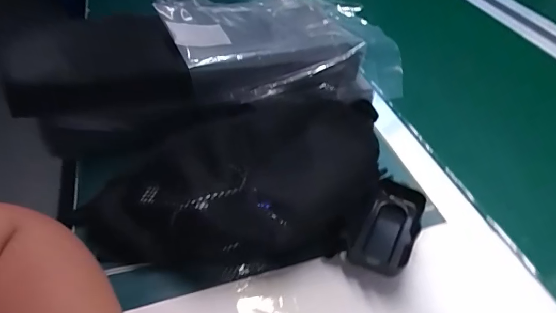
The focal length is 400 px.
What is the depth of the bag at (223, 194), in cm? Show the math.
Opposite edges: (70, 221), (375, 136)
Real size ≈ 29.0 cm
Apparent size = √((375 − 70)² + (221 − 136)²) = 317 px
Depth = focal length × real size / apparent size = 400 × 29.0 / 317 = 36.6 cm
